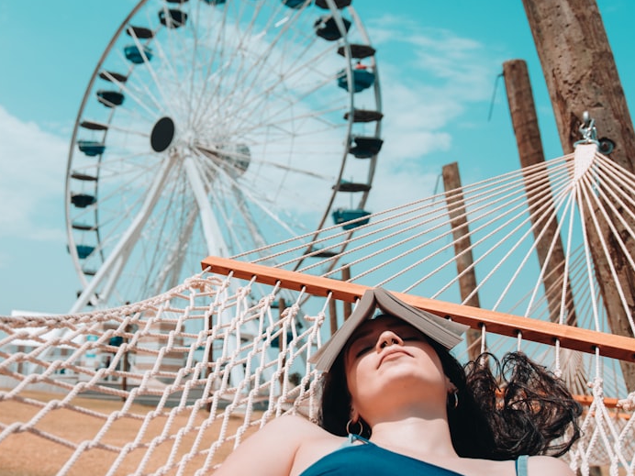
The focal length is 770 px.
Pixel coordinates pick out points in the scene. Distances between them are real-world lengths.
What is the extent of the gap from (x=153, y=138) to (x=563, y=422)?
12.3m

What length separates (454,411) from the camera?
1423 mm

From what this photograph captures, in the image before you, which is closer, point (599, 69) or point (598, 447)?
point (599, 69)

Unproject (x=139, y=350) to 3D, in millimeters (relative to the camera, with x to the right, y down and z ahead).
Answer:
(-403, 256, 1734)

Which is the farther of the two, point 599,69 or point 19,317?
point 599,69

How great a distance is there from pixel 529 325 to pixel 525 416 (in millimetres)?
479

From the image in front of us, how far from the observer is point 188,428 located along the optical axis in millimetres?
1628

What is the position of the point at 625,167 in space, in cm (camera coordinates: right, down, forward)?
(95, -22, 248)

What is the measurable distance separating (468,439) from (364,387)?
246 mm

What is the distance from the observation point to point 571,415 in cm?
145

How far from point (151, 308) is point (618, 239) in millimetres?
1370

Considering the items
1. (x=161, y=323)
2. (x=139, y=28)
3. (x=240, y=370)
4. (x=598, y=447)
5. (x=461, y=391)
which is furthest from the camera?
(x=139, y=28)

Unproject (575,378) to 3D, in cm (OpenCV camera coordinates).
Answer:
(153, 83, 473)

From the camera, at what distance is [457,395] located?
4.71 ft

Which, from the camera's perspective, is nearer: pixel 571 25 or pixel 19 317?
pixel 19 317

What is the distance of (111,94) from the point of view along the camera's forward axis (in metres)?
14.5

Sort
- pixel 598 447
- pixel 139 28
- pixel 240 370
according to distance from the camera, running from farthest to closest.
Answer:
pixel 139 28, pixel 240 370, pixel 598 447

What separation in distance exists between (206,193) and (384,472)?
38.2 feet

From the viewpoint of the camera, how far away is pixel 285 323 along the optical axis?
6.81ft

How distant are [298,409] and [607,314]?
108 cm

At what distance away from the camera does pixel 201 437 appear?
5.08ft

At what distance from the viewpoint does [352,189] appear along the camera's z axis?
40.0 ft

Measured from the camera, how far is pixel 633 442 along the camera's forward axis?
3.89 m
